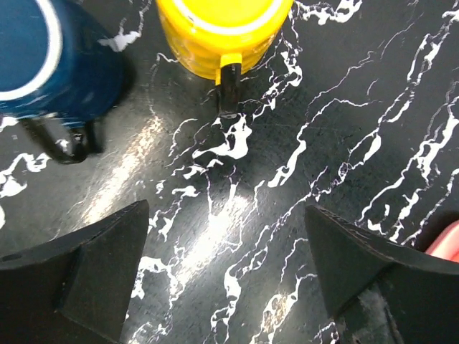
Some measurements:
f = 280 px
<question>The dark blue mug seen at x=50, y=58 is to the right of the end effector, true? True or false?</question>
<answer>False</answer>
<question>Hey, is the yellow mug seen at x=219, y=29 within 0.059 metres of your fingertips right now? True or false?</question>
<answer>False</answer>
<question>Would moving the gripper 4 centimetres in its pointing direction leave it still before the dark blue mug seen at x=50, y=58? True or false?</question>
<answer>True</answer>
